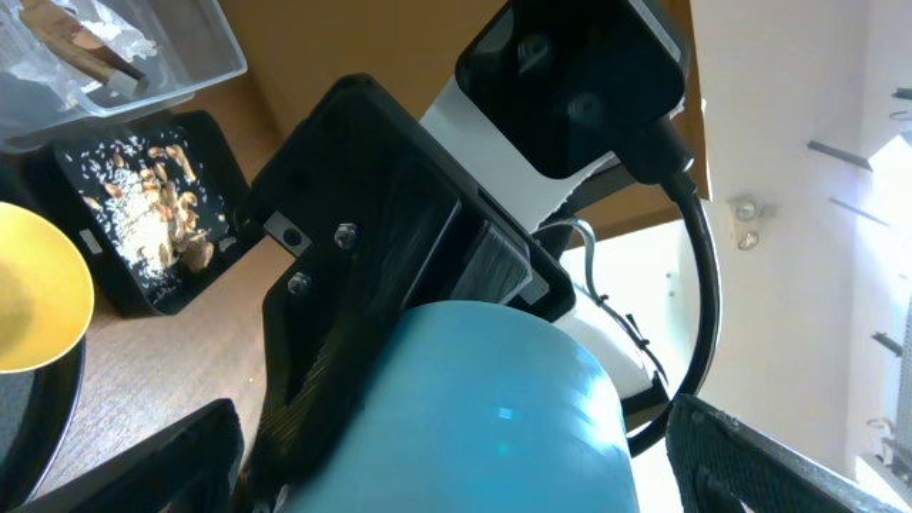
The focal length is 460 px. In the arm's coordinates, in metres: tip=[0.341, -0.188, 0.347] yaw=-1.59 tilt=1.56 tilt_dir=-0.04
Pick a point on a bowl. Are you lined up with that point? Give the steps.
Bowl: pixel (46, 278)
Going straight down, the gripper lands: left of the image
Error right in the image ~ -0.010 m, after correcting for the viewing angle (in raw pixels, the point is right of the landing spot)
Error up in the image ~ 0.239 m
Image right, in the arm's axes = (cos(yaw), sin(yaw)) = (cos(-1.59), sin(-1.59)) = (-0.019, -1.000)
Image up, in the arm's axes = (-sin(yaw), cos(yaw)) = (1.000, -0.019)
Move = error right * image right + error up * image up = -0.010 * (-0.019, -1.000) + 0.239 * (1.000, -0.019) = (0.239, 0.005) m
New position = tip + move = (0.341, -0.188) + (0.239, 0.005) = (0.580, -0.183) m
Length of the move = sqrt(0.239**2 + 0.005**2) = 0.239 m
Lined up (within 0.02 m)? 0.239 >= 0.02, so no
